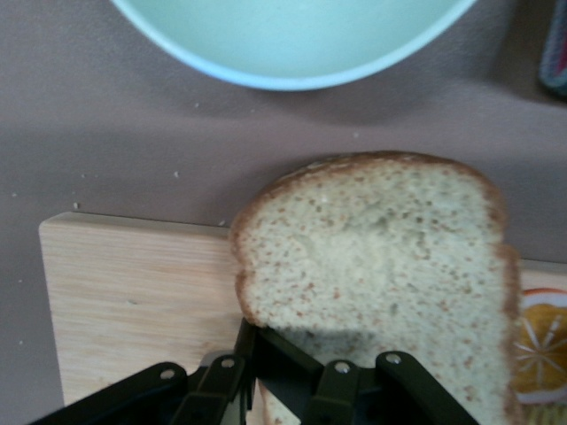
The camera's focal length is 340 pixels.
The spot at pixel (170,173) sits 15.9 centimetres from the camera.
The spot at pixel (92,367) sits 17.7 centimetres from the camera.
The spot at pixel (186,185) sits 16.0 centimetres from the camera.
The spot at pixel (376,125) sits 14.6 centimetres from the camera.
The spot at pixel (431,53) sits 13.7 centimetres from the camera.
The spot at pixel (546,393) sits 15.5 centimetres from the camera.
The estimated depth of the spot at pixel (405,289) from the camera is 12.7 centimetres.
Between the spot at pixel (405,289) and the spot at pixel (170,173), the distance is 11.3 centimetres.
